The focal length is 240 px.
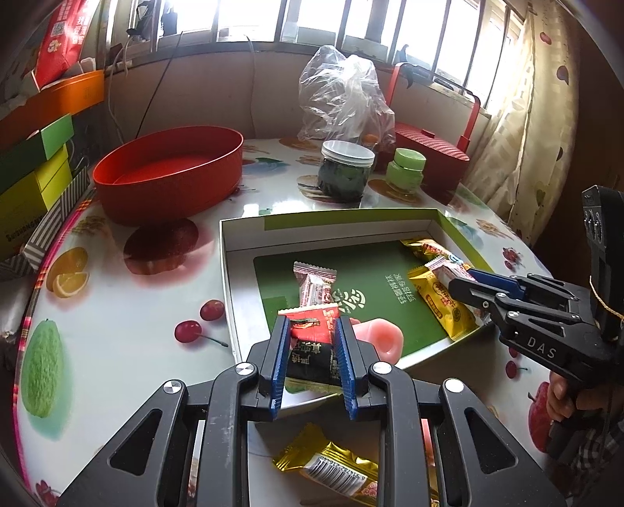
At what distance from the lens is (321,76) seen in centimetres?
31.3

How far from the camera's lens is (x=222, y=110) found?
428 millimetres

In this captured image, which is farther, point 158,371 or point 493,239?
point 493,239

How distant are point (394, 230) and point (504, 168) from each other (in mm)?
700

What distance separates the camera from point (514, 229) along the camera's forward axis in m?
0.486

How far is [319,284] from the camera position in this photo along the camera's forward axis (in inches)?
6.93

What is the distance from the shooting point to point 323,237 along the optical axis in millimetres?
231

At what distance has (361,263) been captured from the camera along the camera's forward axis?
0.733 feet

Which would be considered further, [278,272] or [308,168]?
[308,168]

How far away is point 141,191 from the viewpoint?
0.186m

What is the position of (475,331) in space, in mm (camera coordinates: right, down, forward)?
(125, 52, 144)

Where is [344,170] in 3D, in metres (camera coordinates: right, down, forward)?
(0.044, -0.117, 0.288)

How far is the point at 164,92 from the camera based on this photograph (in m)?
0.352

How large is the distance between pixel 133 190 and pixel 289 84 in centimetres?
42.0

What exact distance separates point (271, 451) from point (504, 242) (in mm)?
444

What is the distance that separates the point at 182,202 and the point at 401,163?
1.016 feet

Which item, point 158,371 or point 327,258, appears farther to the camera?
point 327,258

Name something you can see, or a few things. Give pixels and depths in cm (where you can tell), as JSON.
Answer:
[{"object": "red oval tub", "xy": [168, 172]}, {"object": "shallow green-and-white box", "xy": [242, 250], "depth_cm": 21.1}, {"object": "red-and-black snack packet", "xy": [312, 347], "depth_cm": 11.0}, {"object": "gold bar", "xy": [332, 464], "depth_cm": 8.8}, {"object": "white-pink candy", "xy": [314, 283], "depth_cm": 17.5}, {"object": "pink jelly cup", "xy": [380, 337], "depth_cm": 12.0}]
